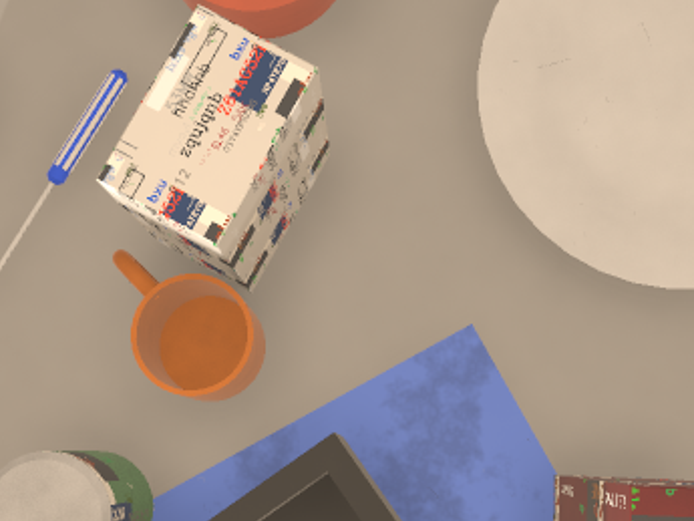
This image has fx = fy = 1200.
Q1. Tell me the distance from the viewpoint to the point at 113,429. Measure in cm.
A1. 70.8 centimeters

Q2. Tell me the distance from the viewpoint to the can at pixel 63,515. Measure in cm.
A2. 57.8 centimeters

Q3. Tell me the distance from the viewpoint to the point at 117,121. Measure in cm.
A3. 73.7 centimeters

